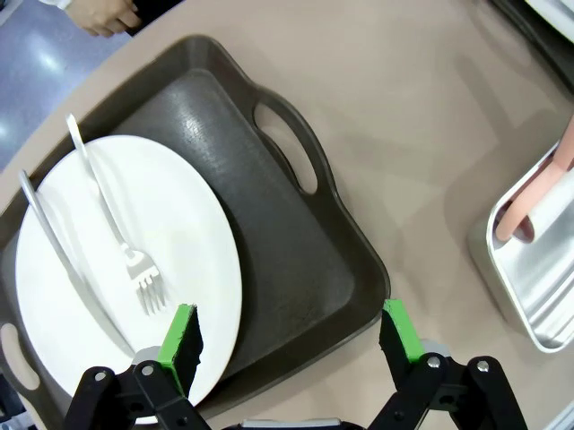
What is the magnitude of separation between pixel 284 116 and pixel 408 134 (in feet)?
0.341

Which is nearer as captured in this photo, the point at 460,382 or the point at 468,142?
the point at 460,382

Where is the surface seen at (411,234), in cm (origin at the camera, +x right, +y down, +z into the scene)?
(9.8, 1.1, 24.2)

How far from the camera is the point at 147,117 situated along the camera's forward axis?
0.273 metres

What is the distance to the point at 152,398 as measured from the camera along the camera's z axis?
0.084 meters

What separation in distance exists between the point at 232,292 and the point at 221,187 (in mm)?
86

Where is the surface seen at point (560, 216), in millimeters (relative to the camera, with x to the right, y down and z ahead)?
(254, -4, 224)

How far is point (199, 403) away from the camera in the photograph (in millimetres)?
233

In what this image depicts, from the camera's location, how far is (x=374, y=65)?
0.854 feet

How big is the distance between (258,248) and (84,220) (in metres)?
0.163

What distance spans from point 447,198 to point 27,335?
45.0 centimetres

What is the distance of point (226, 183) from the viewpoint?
260 mm

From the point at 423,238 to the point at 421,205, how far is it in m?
0.026

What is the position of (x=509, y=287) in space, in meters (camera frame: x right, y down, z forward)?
(0.147, 0.044, 0.176)

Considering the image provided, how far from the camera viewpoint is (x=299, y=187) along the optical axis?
250 millimetres

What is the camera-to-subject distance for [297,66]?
26.8 cm

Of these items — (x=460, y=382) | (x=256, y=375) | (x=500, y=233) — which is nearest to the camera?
(x=460, y=382)

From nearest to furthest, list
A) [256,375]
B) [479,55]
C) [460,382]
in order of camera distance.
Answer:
1. [460,382]
2. [256,375]
3. [479,55]

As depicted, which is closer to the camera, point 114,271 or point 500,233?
point 500,233

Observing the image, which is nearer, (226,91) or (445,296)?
(445,296)

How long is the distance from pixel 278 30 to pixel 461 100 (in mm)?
181

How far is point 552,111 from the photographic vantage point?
235 millimetres

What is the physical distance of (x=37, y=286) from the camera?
259mm
